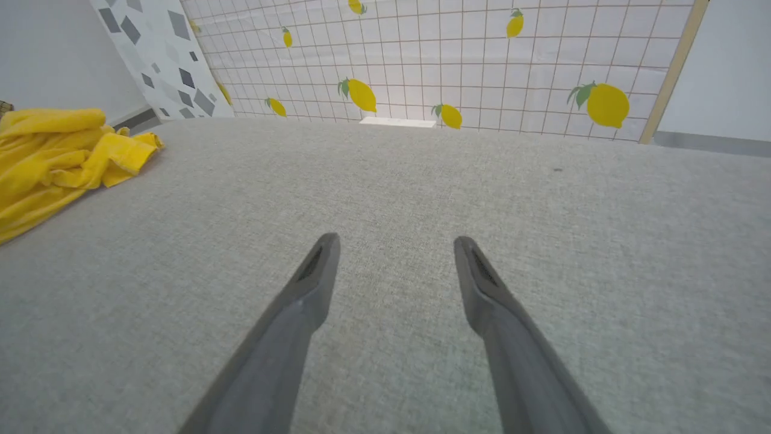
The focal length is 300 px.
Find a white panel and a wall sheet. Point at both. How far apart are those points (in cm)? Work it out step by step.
White panel: pixel (162, 55), depth ≈ 107.4 cm
Wall sheet: pixel (482, 60), depth ≈ 66.0 cm
Gap in the image plane ≈ 107.9 cm
Depth gap = 107.4 − 66.0 = 41.4 cm
Total distance = √(gap in the image plane² + depth gap²) = √(107.9² + 41.4²) = 115.6 cm
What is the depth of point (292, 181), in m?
0.219
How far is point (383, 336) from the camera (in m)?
0.116
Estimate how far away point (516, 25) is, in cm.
59.3
